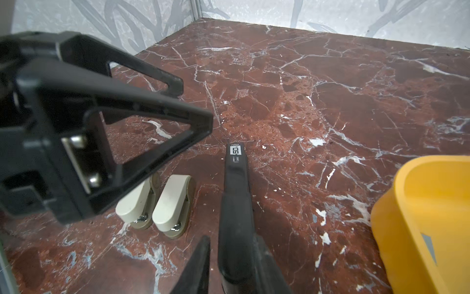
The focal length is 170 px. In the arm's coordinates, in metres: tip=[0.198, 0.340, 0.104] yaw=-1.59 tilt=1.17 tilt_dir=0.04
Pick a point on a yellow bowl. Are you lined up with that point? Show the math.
Yellow bowl: pixel (420, 215)
Spot straight below the gripper: (232, 252)
Gap right in the picture ~ 0.188 m
Gap up in the picture ~ 0.037 m
Picture right, in the arm's axes = (cos(yaw), sin(yaw)) = (cos(-1.59), sin(-1.59)) = (-0.019, -1.000)
Picture up, in the arm's axes = (-sin(yaw), cos(yaw)) = (1.000, -0.019)
Move = gap right * picture right + gap up * picture up = 0.188 * (-0.019, -1.000) + 0.037 * (1.000, -0.019) = (0.033, -0.189) m
Target = tip + move = (0.198, 0.340) + (0.033, -0.189) = (0.231, 0.151) m
Length of the move = sqrt(0.033**2 + (-0.189)**2) = 0.192 m
Lined up (within 0.02 m)? 0.192 >= 0.02, so no
